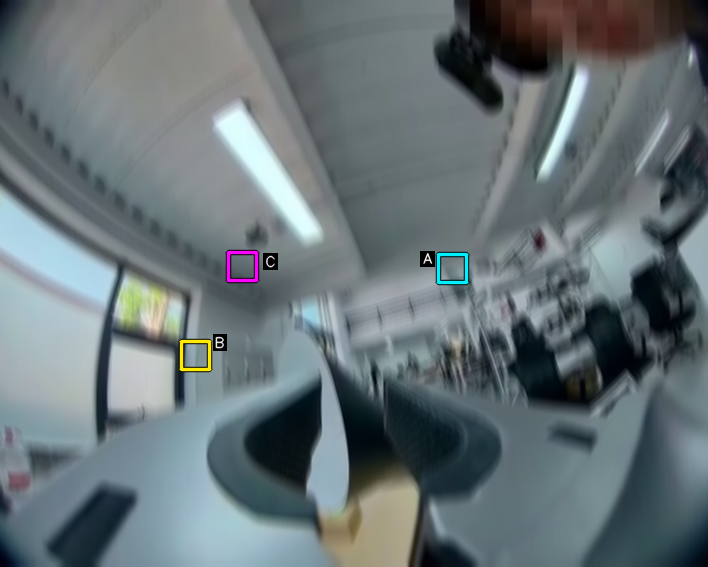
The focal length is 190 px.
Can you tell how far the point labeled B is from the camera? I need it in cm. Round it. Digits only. 174
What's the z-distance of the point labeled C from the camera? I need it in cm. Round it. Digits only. 239
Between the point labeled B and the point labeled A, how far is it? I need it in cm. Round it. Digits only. 584
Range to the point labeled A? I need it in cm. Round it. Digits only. 520
